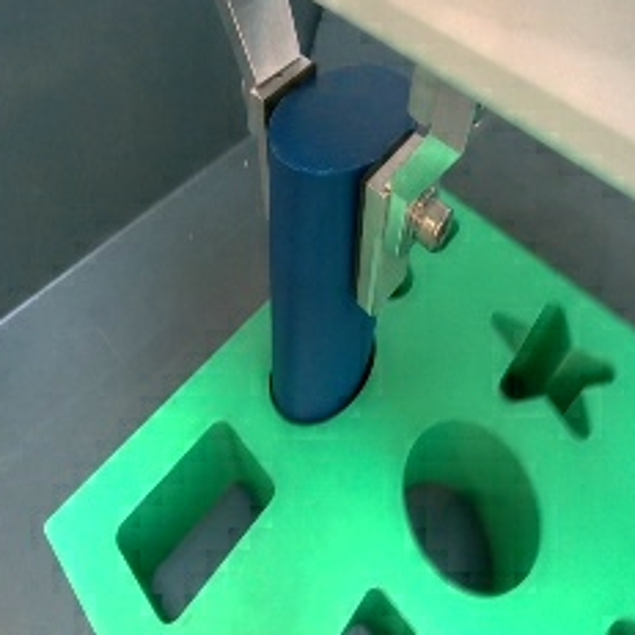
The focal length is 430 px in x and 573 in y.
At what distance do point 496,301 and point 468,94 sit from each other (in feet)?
0.494

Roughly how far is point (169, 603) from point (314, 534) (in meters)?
0.078

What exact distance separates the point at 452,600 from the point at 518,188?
8.40 inches

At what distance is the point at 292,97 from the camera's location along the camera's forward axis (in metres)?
0.125

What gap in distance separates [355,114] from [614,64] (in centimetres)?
7.0

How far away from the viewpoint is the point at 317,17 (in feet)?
1.180

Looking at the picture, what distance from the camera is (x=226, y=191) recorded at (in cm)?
32.1

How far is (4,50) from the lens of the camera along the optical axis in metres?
0.219

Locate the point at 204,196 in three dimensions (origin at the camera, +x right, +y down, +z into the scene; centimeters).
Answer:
(-8.4, -6.7, 31.7)

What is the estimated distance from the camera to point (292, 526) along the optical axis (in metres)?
0.157

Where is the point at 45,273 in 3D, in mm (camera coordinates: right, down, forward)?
(-173, -21, 268)

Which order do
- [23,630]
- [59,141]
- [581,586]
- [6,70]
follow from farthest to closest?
1. [59,141]
2. [6,70]
3. [23,630]
4. [581,586]

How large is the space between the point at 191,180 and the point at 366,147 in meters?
0.241

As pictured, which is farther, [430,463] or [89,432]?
[89,432]

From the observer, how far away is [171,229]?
0.299 meters

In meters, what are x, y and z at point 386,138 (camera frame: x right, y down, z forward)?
(0.018, -0.036, 0.116)

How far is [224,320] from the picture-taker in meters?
0.263

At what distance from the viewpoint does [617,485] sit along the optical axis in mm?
170

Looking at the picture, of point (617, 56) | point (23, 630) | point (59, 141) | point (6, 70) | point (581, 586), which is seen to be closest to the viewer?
point (617, 56)

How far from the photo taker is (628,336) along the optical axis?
0.677ft

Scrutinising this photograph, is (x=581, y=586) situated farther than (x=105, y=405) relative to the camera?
No

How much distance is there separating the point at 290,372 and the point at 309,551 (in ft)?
0.161

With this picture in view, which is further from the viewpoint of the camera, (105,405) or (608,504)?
(105,405)
